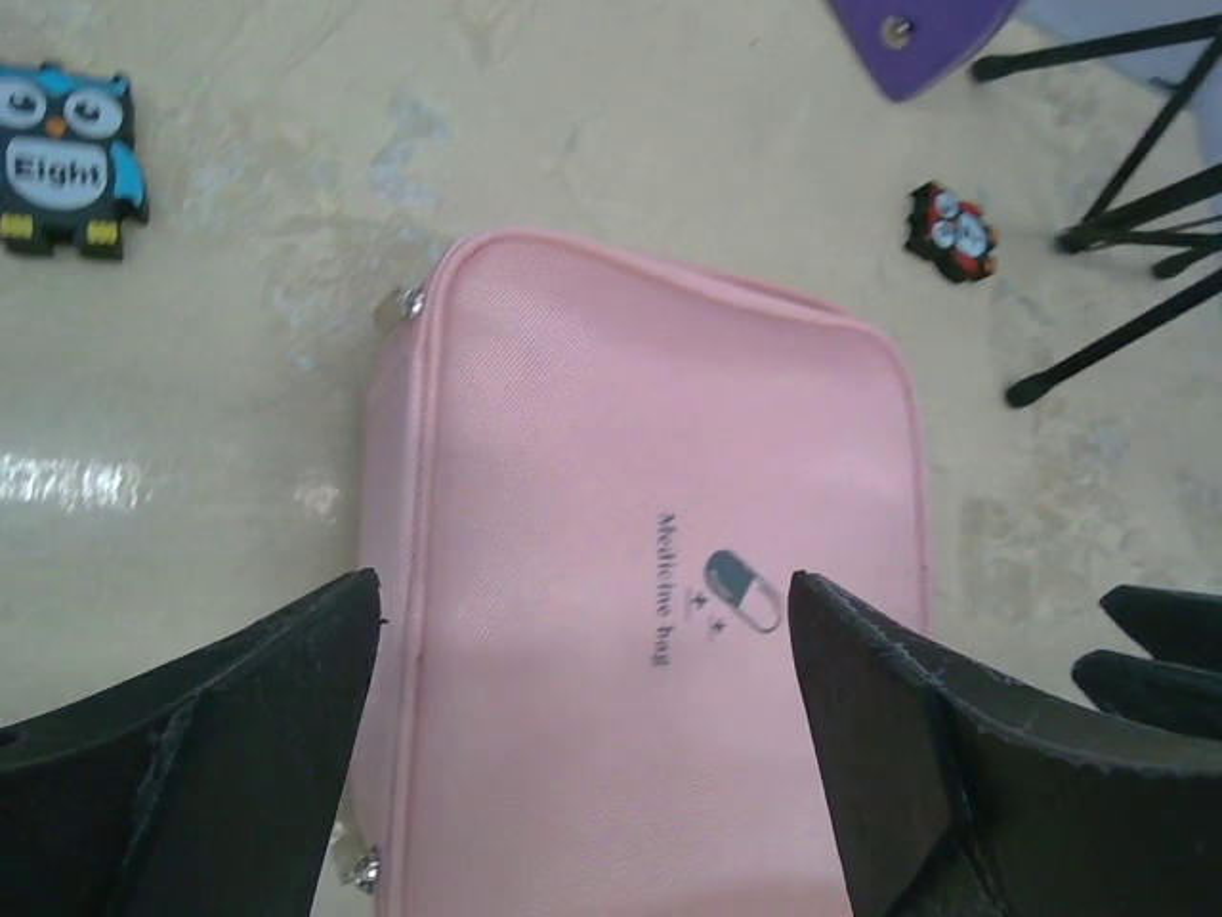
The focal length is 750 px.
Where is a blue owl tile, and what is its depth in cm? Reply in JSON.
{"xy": [73, 176], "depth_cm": 26.8}
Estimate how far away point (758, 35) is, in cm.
46.8
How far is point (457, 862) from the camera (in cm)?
21.7
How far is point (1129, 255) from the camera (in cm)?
63.4
